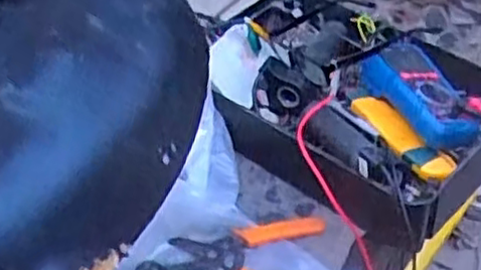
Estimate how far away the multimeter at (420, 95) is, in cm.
72.1
